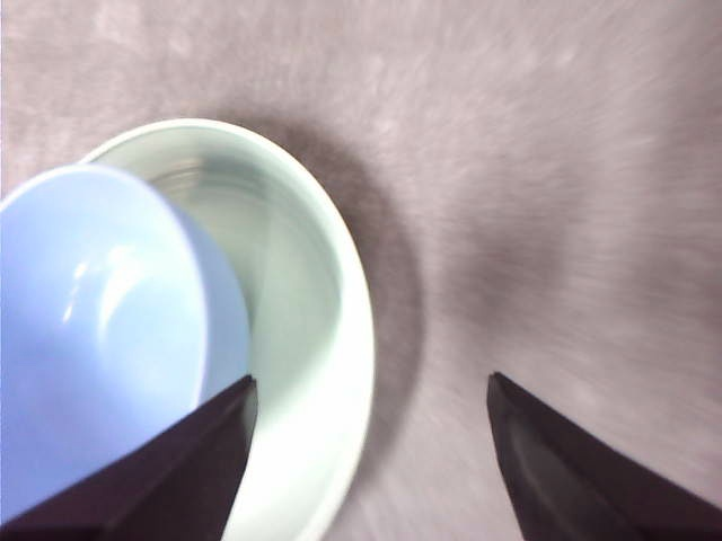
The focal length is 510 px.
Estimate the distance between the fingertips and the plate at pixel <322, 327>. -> 8.0 cm
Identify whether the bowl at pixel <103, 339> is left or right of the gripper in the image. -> Left
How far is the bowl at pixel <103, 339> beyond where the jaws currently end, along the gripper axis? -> 10.1 cm
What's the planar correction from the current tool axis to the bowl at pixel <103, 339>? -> Left 12.2 cm; down 4.2 cm
